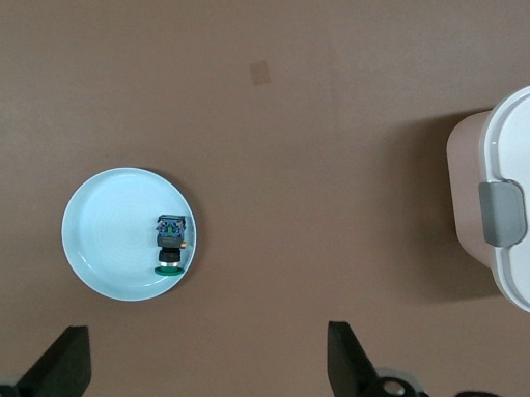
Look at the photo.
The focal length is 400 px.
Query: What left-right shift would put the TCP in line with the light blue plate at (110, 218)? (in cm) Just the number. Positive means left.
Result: 16.7
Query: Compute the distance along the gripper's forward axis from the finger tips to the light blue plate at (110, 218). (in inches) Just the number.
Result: 15.6
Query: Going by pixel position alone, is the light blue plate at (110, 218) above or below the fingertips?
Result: above
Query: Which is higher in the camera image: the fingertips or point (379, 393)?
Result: the fingertips
